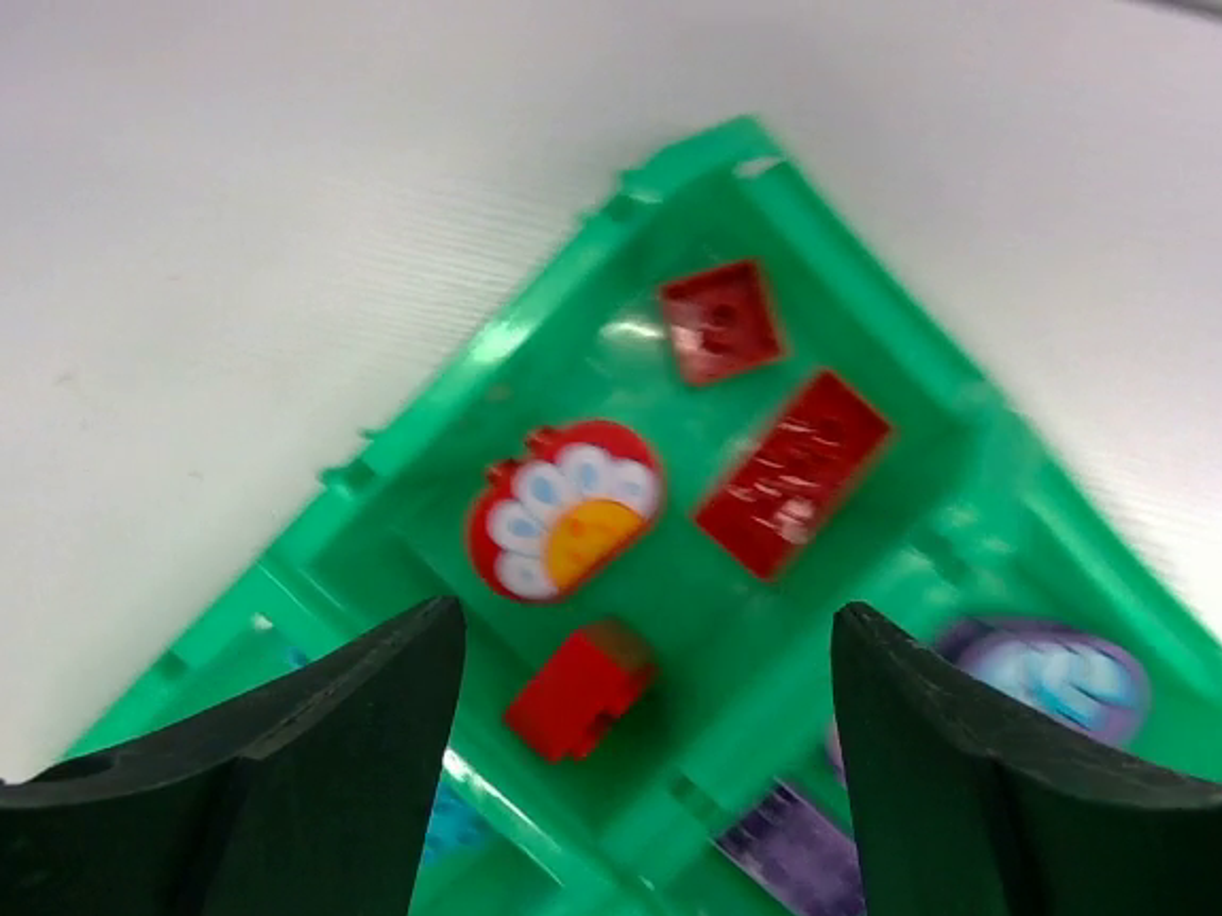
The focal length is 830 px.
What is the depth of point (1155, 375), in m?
0.285
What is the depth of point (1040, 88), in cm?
27.2
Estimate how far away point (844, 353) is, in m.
0.247
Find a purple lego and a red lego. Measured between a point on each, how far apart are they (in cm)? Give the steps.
Purple lego: at (787, 844), depth ≈ 27.1 cm
Red lego: at (781, 494), depth ≈ 25.3 cm
Gap across the image ≈ 11.4 cm
Depth gap = 27.1 − 25.3 = 1.8 cm
Straight-line distance = √(gap across the image² + depth gap²) = √(11.4² + 1.8²) = 11.5 cm
